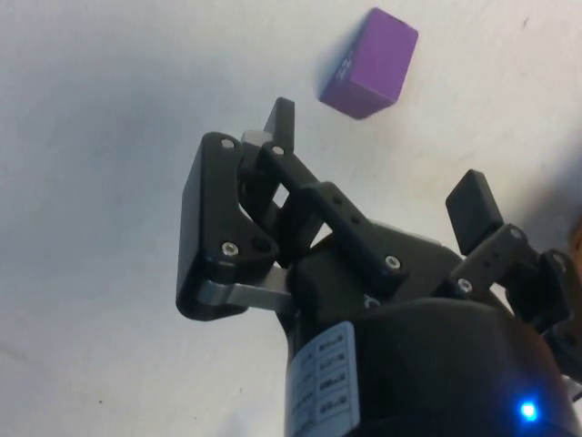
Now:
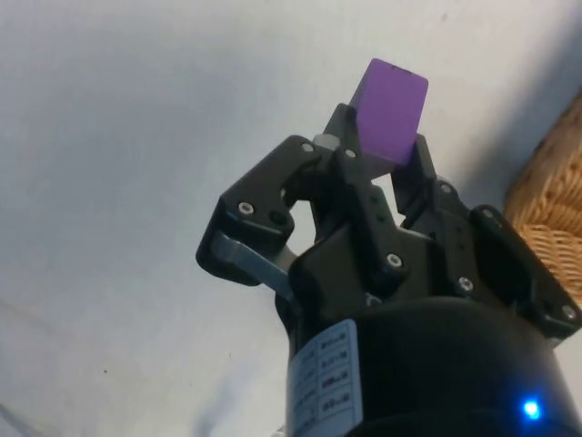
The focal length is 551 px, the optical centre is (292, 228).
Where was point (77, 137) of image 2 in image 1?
[74, 147]
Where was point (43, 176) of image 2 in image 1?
[32, 190]
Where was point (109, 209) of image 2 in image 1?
[109, 230]
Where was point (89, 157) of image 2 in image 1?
[87, 172]
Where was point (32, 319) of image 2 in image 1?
[18, 344]
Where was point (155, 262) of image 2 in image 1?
[160, 289]
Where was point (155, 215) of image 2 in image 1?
[162, 238]
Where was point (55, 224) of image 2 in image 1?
[45, 244]
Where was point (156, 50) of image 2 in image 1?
[173, 49]
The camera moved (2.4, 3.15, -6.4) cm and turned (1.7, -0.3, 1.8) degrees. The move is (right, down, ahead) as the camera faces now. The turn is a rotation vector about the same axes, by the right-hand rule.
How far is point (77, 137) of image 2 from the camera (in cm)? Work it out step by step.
Match in image 1: (74, 147)
Lens distortion: small
With the camera's turn undone = (74, 147) rotated by (-1.7, 0.3, -1.8) degrees = (76, 171)
Parallax in y = 171 - 137 = 34 px
Pixels from centre = 171 - 228 = -57 px
Depth = (focal length * move down - pixels from centre * move ahead) / parallax = (551 * 3.15 - (-57) * (-6.4)) / 34 = (1735.65 - 364.8) / 34 = 1370.85 / 34 = 40.3 cm
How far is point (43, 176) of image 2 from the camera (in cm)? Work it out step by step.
Match in image 1: (32, 190)
Lens distortion: small
With the camera's turn undone = (32, 190) rotated by (-1.7, 0.3, -1.8) degrees = (35, 215)
Parallax in y = 215 - 176 = 39 px
Pixels from centre = 215 - 228 = -13 px
Depth = (focal length * move down - pixels from centre * move ahead) / parallax = (551 * 3.15 - (-13) * (-6.4)) / 39 = (1735.65 - 83.2) / 39 = 1652.45 / 39 = 42.4 cm
